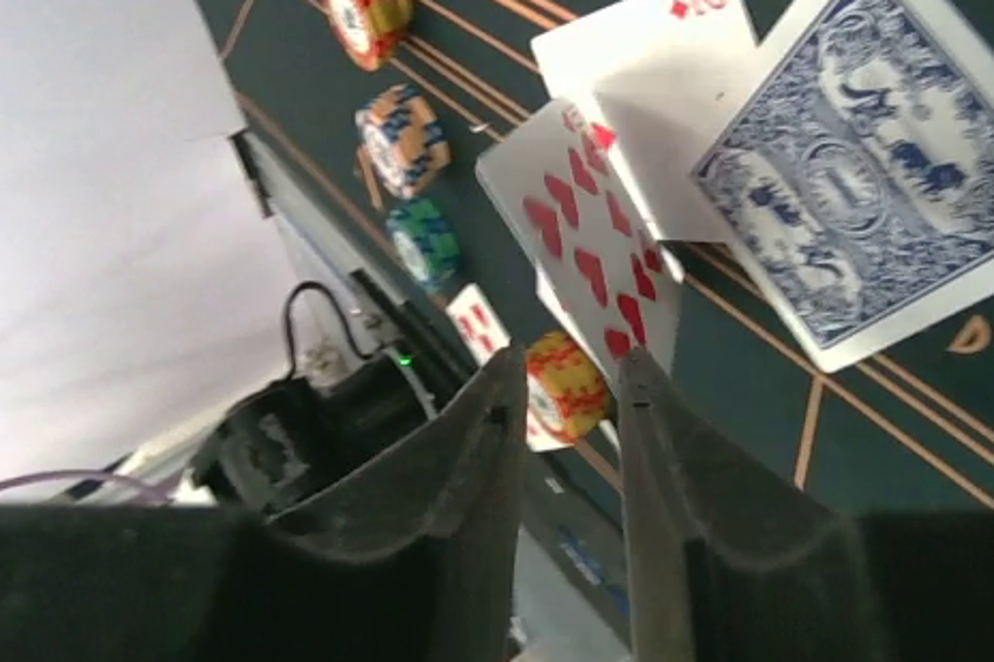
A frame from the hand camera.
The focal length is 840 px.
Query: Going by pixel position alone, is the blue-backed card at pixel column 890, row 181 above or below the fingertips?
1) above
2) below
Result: 1
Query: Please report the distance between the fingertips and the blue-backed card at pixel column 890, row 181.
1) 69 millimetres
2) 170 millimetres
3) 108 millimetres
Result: 1
